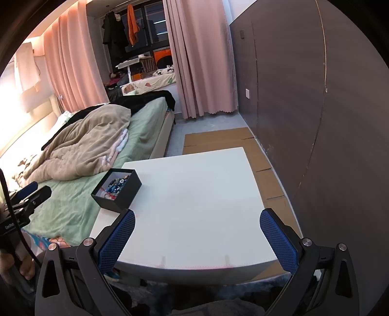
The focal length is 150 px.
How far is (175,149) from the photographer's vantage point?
139.1cm

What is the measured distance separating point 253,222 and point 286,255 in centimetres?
23.7

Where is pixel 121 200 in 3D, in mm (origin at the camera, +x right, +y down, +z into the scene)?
(-189, 84, 342)

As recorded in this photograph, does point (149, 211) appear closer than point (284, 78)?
Yes

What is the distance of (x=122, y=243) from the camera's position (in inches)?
3.25

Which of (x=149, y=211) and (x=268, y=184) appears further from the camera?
(x=268, y=184)

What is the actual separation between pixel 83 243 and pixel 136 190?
362 mm

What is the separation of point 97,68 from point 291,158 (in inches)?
92.03

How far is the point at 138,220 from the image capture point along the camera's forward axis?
334 mm

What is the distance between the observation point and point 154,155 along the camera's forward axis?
928 millimetres

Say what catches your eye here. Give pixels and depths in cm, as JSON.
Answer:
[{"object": "square white table", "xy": [194, 194], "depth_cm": 37.2}]

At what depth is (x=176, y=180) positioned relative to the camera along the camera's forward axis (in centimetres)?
42.4

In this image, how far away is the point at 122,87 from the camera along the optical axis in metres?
1.624

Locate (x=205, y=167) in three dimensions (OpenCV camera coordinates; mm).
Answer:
(26, 0, 444)

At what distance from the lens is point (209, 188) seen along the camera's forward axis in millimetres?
379

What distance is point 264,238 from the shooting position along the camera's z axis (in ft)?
0.807

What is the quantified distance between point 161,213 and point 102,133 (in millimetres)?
600
